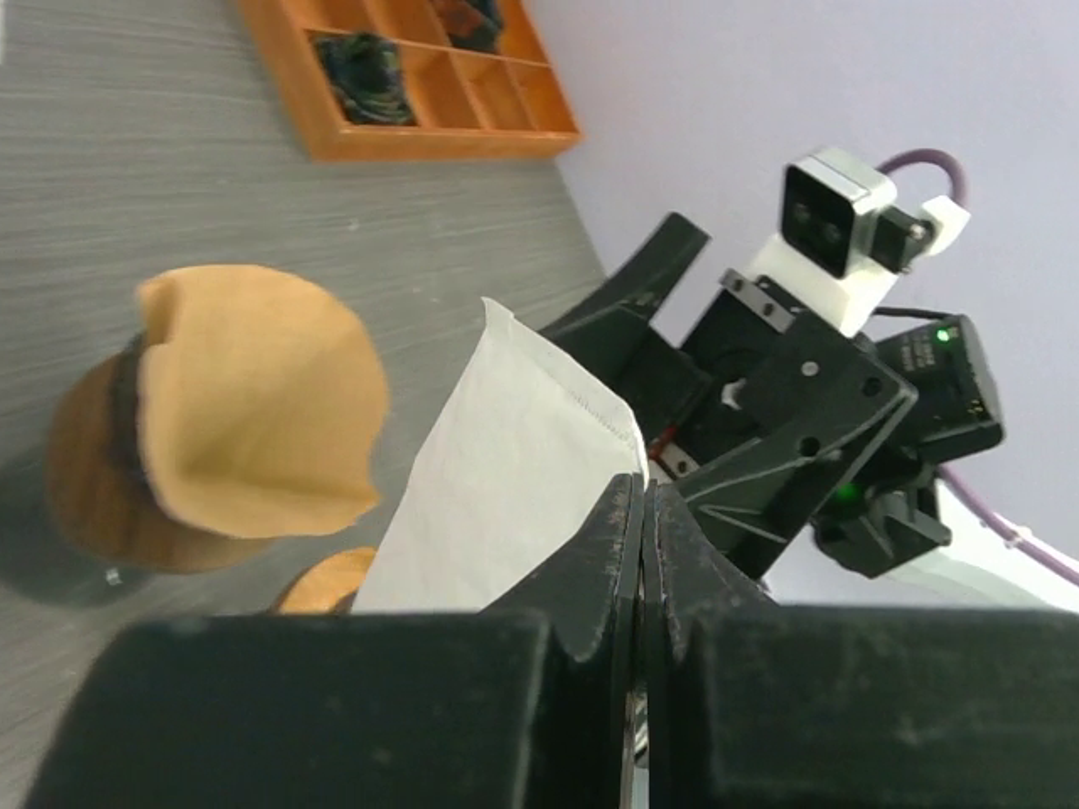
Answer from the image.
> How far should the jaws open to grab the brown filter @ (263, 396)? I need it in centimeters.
8.9 centimeters
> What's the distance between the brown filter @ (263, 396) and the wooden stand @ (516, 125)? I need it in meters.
0.552 meters
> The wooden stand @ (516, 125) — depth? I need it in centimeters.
77.5 centimeters
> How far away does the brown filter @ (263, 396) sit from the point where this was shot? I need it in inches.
12.2 inches
